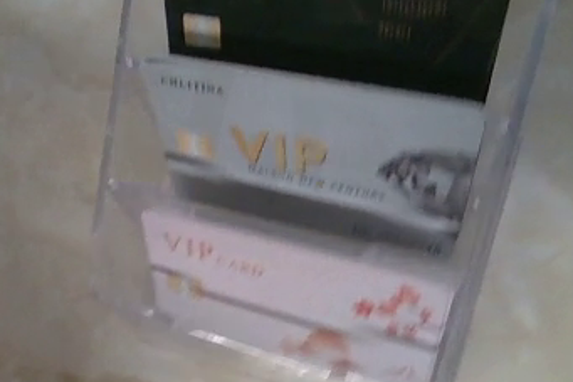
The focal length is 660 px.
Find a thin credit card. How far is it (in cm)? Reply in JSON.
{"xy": [346, 5], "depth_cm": 15.7}
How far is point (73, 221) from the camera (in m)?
0.251
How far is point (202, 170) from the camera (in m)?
0.197
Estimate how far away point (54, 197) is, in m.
0.255
